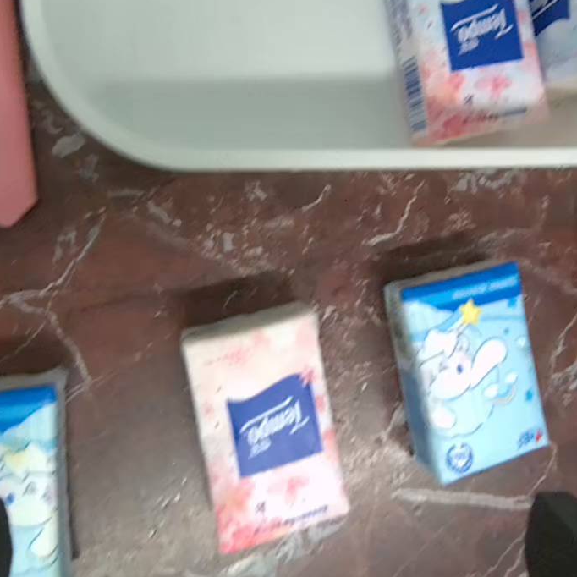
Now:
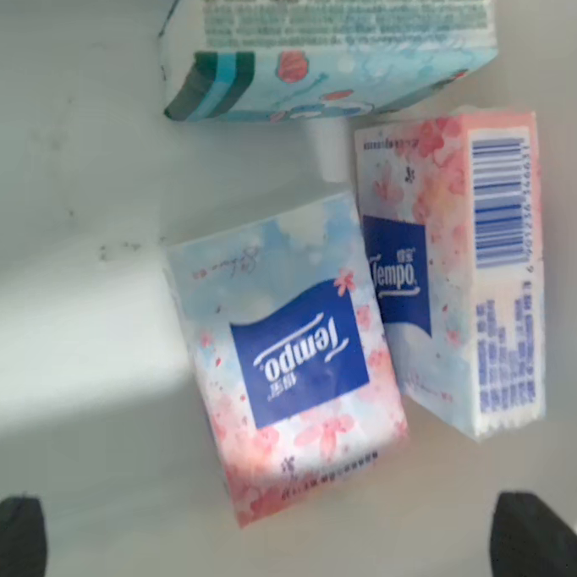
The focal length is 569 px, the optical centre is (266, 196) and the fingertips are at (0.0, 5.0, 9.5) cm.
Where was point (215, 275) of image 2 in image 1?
out of view
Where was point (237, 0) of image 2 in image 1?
out of view
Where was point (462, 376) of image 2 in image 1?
out of view
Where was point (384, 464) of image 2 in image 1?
[529, 121]
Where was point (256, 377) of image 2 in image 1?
[453, 38]
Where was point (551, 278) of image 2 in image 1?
out of view
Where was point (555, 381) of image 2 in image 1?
out of view
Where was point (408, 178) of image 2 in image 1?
out of view
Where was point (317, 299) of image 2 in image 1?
out of view
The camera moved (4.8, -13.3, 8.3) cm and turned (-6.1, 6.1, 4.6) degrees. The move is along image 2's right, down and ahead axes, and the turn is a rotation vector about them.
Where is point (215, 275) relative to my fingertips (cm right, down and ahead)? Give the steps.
In image 1: out of view, so can't triangulate
Depth by eye ≈ 14.2 cm
Right of the camera ≈ -1.3 cm
Down from the camera ≈ 1.8 cm
Offset = (right, down, depth) − fingertips = (-1.3, 1.8, 14.2) − (0.0, 5.0, 9.5) = (-1.3, -3.2, 4.7) cm
Is that point where the fingertips would close? no
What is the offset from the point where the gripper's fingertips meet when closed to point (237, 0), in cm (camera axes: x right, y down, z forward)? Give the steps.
In image 1: out of view, so can't triangulate
Depth by eye ≈ 11.7 cm
Right of the camera ≈ -0.6 cm
Down from the camera ≈ -3.8 cm
Offset = (right, down, depth) − fingertips = (-0.6, -3.8, 11.7) − (0.0, 5.0, 9.5) = (-0.6, -8.8, 2.2) cm
Is that point where the fingertips would close? no
